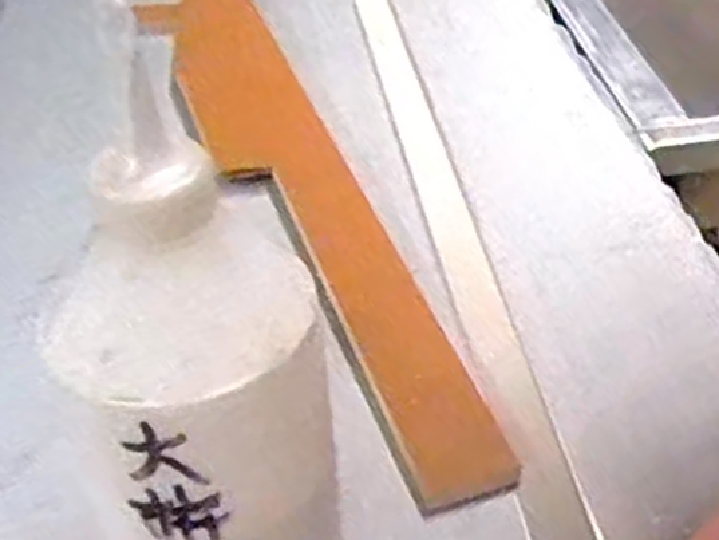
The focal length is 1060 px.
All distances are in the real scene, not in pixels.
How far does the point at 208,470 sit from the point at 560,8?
1.513ft

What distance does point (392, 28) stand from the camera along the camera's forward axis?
643mm

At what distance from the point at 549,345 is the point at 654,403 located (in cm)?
5.0

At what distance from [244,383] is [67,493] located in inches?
5.84

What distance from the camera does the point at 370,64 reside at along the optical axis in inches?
24.39

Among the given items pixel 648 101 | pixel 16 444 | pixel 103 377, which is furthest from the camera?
pixel 648 101

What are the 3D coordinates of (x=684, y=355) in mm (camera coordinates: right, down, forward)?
(129, 34, 411)

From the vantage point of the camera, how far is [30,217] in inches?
20.40

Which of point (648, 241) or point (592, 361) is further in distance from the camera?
point (648, 241)

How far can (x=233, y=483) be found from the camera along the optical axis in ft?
0.898

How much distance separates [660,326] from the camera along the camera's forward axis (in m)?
0.424

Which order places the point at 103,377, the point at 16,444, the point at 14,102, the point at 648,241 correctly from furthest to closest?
1. the point at 14,102
2. the point at 648,241
3. the point at 16,444
4. the point at 103,377

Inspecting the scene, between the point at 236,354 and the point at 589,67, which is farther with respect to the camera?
the point at 589,67

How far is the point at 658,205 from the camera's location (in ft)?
1.566

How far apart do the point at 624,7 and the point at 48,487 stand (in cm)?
49.9

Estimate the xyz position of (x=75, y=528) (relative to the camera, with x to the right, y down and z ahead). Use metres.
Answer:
(-0.094, 0.086, 0.362)

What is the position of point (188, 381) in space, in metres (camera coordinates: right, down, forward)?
(-0.040, 0.026, 0.254)

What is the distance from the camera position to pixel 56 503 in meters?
0.375

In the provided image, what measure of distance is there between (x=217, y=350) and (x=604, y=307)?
0.224 m

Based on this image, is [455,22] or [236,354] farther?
[455,22]

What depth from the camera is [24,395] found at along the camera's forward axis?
0.419m

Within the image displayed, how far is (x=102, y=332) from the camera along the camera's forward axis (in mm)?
257

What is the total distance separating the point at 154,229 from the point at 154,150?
0.018m
